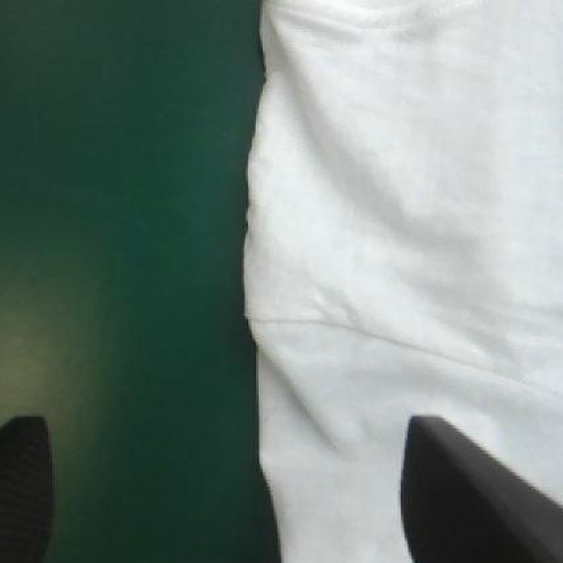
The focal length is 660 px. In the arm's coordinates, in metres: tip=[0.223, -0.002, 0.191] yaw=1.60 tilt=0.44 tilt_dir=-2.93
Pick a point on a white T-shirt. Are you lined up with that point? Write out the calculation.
White T-shirt: at (452, 244)
Going straight down, the gripper lands at: (257, 401)
Offset right in the image ≈ 0.066 m
Offset up in the image ≈ 0.051 m
Image right, in the arm's axes = (cos(yaw), sin(yaw)) = (cos(1.60), sin(1.60)) = (-0.029, 1.000)
Image up, in the arm's axes = (-sin(yaw), cos(yaw)) = (-1.000, -0.029)
Move = offset right · image right + offset up · image up = 0.066 · (-0.029, 1.000) + 0.051 · (-1.000, -0.029) = (-0.053, 0.065) m
Goal = tip + move = (0.223, -0.002) + (-0.053, 0.065) = (0.170, 0.063) m
Distance to move = √((-0.053)² + 0.065²) = 0.084 m
Lined up (within 0.02 m)? 0.084 ≥ 0.02, so no
